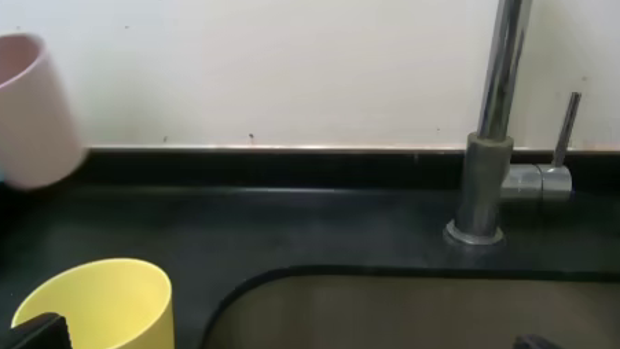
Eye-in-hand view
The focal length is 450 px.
Input: In 'the faucet at (474, 228) is ___ the camera than the yellow cup at (107, 294)', which phrase, closer to or farther from, would make the sentence right?
Output: farther from
Input: Cutting the print down the middle and keeping only the left piece, would you still have most of the faucet at (474, 228)?
Output: no
Input: Would a depth camera at this viewpoint give the faucet at (474, 228) a lesser depth reading than the yellow cup at (107, 294)?
Output: no
Input: Would a hand coming straight in from the right edge of the frame pass the yellow cup at (107, 294)'s horizontal position before reaching the faucet at (474, 228)'s?
Output: no
Input: If you stood in front of the camera, facing it, which way, left or right, would you turn your head to look straight at the yellow cup at (107, 294)?
Output: right
